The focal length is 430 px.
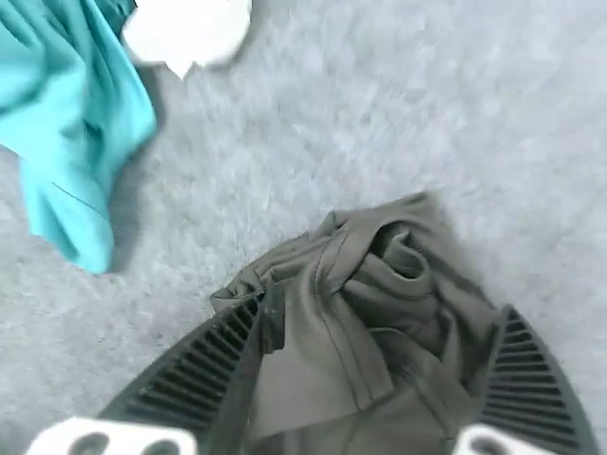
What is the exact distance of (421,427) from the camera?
8.12 inches

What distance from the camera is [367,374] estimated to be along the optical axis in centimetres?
19.3

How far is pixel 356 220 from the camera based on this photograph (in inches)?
8.72

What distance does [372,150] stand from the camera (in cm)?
24.9

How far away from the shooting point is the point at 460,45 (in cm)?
25.9

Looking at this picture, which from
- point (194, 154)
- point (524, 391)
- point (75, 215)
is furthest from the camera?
point (194, 154)

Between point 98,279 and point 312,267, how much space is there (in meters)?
0.12

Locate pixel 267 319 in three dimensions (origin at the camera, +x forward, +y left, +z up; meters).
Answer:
(0.119, 0.013, -0.026)

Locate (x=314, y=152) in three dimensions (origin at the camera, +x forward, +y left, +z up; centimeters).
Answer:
(24.6, -0.1, 4.4)

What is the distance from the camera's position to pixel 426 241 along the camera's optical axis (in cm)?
22.6

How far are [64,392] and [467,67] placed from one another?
0.946 ft

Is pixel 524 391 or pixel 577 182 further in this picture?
pixel 577 182

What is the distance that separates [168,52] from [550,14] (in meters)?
0.23

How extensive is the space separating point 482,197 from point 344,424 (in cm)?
14.9

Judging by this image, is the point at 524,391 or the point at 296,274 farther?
the point at 296,274

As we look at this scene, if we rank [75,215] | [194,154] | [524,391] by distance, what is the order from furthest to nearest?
1. [194,154]
2. [75,215]
3. [524,391]

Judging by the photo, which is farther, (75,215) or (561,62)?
(561,62)

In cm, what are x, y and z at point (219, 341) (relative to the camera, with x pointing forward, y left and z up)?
(10.2, 2.2, -2.7)

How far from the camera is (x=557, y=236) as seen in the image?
257 mm

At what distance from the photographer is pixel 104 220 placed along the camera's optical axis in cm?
20.8

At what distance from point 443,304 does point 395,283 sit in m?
0.03

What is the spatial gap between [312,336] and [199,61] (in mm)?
154

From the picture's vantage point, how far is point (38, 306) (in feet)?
0.73
